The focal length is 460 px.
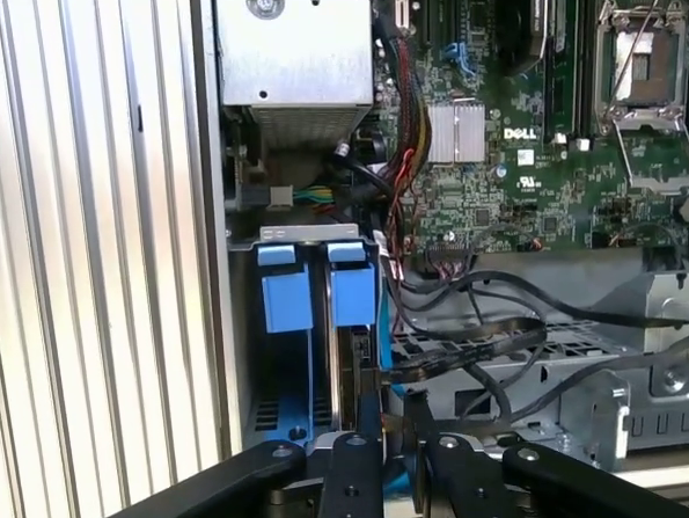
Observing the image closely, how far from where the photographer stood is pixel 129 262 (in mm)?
335

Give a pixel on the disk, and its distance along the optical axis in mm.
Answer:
(357,376), 222 mm

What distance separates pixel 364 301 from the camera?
0.698ft

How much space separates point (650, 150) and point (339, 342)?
1.059ft

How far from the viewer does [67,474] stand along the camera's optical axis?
342 millimetres

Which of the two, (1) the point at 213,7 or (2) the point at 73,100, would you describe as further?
(2) the point at 73,100

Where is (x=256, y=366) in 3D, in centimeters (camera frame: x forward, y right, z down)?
(30.2, -5.8, 7.1)

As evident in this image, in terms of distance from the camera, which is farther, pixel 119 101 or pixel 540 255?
pixel 540 255

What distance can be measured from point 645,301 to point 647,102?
0.173m

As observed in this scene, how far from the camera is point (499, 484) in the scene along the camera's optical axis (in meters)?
0.088

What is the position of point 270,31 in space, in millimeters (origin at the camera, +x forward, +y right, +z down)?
(186, -30, -91)

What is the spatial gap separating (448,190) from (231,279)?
212 millimetres

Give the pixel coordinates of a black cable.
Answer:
(470, 348)

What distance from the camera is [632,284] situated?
1.021 ft

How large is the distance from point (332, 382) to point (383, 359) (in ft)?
0.168

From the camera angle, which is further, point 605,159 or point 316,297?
point 605,159

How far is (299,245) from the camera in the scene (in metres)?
0.209

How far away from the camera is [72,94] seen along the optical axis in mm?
320

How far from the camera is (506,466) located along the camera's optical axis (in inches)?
3.84
